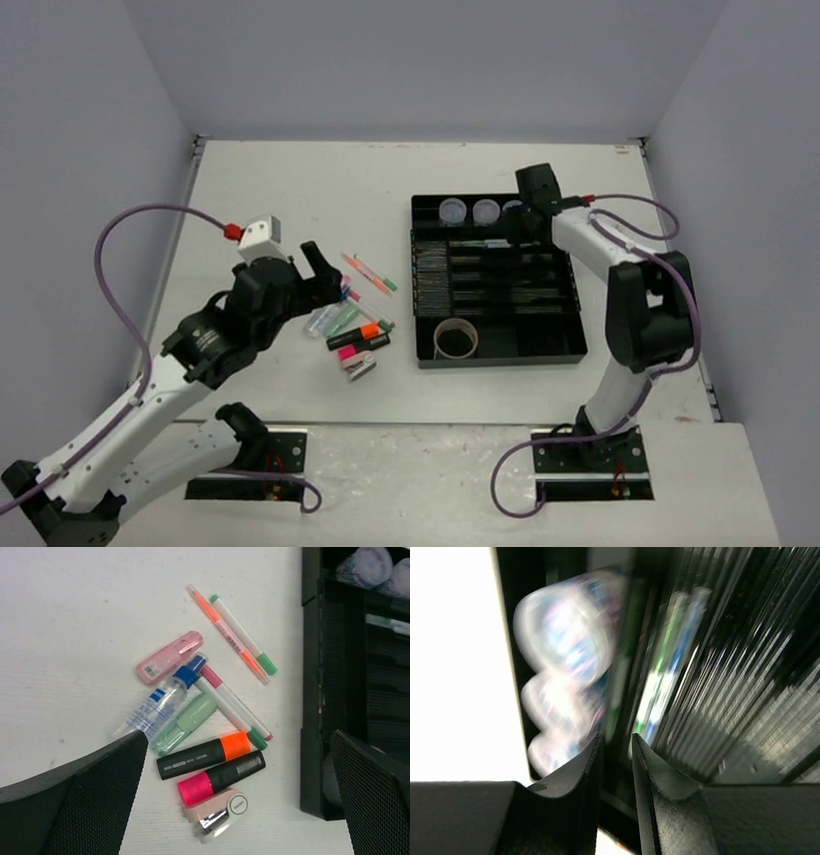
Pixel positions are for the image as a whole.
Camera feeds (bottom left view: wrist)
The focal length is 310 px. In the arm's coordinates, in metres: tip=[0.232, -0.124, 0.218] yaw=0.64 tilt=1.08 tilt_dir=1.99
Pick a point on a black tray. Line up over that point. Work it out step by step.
Black tray: at (312, 668)
Where the gripper would land: (168, 759)
Offset right in the image ≈ 0.168 m
Offset up in the image ≈ 0.114 m
Image right, in the arm's axes = (cos(yaw), sin(yaw)) = (cos(0.64), sin(0.64)) = (0.802, 0.597)
Image up, in the arm's axes = (-sin(yaw), cos(yaw)) = (-0.597, 0.802)
Move = offset right · image right + offset up · image up = 0.168 · (0.802, 0.597) + 0.114 · (-0.597, 0.802) = (0.067, 0.192) m
Goal = tip + move = (0.232, -0.124) + (0.067, 0.192) = (0.299, 0.068) m
Distance to move = √(0.067² + 0.192²) = 0.203 m
Already lined up (within 0.02 m)? 0.203 ≥ 0.02, so no
